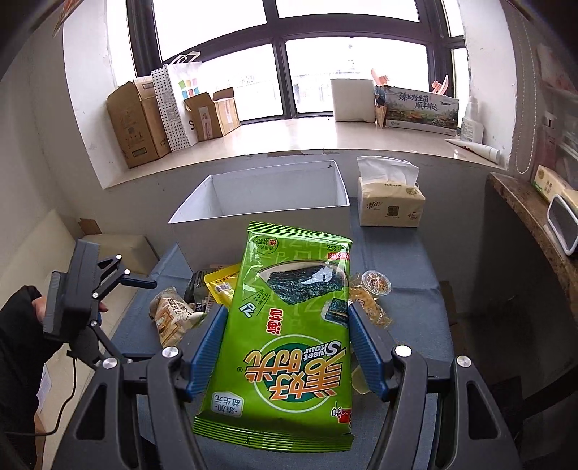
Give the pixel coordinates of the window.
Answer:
(289, 54)

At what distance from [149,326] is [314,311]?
1.151 feet

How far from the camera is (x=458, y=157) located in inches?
15.91

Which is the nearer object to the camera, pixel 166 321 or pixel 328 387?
pixel 328 387

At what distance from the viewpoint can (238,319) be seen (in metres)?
0.114

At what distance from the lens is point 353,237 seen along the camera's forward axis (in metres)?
0.424

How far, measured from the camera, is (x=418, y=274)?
13.07 inches

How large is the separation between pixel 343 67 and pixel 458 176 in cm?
71.7

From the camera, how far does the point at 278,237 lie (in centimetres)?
15.2

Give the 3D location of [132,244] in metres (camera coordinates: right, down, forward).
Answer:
(-0.642, -0.026, 0.777)

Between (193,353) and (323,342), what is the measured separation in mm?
64

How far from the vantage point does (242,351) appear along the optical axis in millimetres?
102

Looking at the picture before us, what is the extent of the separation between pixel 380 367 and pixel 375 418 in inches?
8.15

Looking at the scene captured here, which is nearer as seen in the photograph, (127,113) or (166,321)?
(166,321)

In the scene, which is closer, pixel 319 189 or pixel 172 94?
pixel 319 189

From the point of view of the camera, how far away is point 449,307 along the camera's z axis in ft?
2.055

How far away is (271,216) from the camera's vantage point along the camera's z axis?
0.310 meters

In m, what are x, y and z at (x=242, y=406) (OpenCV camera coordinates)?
(-0.020, 0.072, 0.083)
